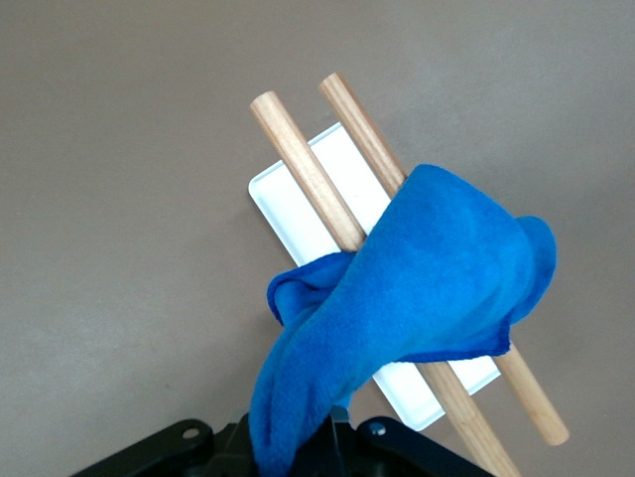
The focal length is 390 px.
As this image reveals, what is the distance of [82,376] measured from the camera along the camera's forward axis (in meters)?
0.303

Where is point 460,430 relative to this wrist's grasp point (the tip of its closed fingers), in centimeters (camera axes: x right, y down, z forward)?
(7.7, 2.7, 1.8)

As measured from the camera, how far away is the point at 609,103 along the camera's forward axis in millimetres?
323

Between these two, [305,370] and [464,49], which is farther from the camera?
[464,49]

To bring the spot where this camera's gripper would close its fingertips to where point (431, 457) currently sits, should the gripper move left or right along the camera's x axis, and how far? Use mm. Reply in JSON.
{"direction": "right", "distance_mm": 38}

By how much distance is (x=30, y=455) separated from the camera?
0.299m

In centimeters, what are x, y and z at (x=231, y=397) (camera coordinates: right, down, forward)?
(-7.1, 12.2, 30.4)

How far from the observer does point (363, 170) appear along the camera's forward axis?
311 millimetres

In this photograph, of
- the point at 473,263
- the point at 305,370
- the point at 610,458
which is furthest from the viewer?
the point at 610,458

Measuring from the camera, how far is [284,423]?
100 mm

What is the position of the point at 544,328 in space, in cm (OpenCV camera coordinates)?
(18.2, 7.0, 31.1)

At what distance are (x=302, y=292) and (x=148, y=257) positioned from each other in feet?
0.666

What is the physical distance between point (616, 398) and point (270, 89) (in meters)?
0.379

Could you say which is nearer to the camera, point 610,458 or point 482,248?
point 482,248

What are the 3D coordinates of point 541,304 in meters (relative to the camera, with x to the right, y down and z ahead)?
(0.180, 0.050, 0.312)

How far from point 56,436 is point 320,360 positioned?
30.5 cm

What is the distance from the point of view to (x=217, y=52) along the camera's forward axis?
0.319 m

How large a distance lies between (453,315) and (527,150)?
0.246 m

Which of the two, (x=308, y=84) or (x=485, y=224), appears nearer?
(x=485, y=224)

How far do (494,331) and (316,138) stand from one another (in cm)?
21.3

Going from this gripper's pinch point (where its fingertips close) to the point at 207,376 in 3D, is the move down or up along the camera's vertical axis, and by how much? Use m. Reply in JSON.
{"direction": "down", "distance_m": 0.044}

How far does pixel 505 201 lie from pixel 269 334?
0.728 feet

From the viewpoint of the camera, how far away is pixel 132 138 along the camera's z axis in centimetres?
31.4

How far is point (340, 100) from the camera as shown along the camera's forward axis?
0.679ft

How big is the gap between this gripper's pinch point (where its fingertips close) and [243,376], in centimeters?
15.6

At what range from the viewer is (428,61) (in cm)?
32.2

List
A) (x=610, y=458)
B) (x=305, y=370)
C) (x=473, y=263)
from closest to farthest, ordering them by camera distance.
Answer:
(x=305, y=370) < (x=473, y=263) < (x=610, y=458)
